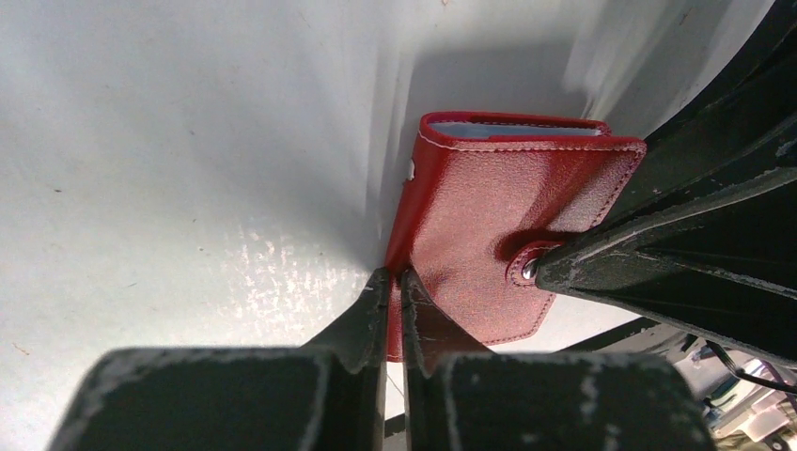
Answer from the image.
Query: State the lateral offset of the wallet with respect to the gripper tips. Use meters. Roughly is fine.
Result: Right by 0.04 m
Query: Question for the scene: gripper goes 0.02 m ahead in its facing direction — is the wallet still beyond it?
Result: Nope
